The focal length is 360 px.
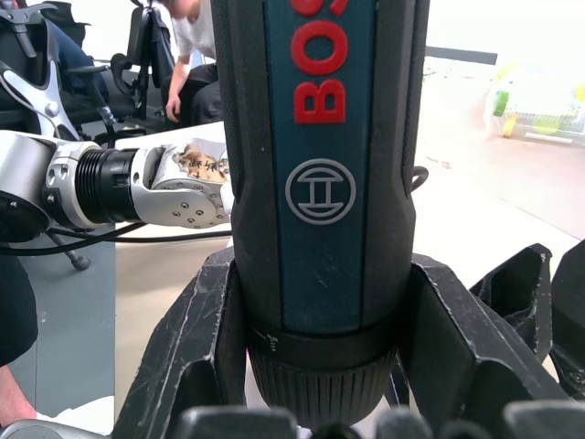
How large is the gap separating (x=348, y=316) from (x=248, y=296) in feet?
0.067

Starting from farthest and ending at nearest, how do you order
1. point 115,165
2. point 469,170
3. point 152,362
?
1. point 469,170
2. point 115,165
3. point 152,362

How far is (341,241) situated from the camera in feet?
0.206

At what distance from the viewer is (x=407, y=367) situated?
0.269ft

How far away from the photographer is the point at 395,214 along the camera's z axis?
0.207 feet

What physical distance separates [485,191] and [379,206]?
1.349 feet

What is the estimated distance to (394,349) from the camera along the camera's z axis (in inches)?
3.27

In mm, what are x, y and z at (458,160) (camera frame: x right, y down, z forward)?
(225, -74, 491)

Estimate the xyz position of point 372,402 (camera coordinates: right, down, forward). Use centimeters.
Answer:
(1.9, 4.6, 8.7)

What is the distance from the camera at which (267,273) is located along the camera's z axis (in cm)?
6.7

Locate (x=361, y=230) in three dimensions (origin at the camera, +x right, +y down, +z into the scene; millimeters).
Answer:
(12, 3, 62)

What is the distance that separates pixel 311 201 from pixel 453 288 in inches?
1.27

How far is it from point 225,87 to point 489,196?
0.417 m

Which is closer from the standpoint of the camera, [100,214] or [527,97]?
[100,214]

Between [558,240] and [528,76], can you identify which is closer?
[558,240]

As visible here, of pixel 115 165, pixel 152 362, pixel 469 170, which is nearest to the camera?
pixel 152 362

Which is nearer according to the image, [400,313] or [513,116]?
[400,313]

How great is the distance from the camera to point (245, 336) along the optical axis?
0.264 ft

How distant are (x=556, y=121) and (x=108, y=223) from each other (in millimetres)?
577

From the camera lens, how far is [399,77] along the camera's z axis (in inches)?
2.23

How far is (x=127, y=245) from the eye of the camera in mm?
350

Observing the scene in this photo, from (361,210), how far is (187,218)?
23.1 cm

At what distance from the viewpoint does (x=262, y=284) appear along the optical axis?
0.068 meters
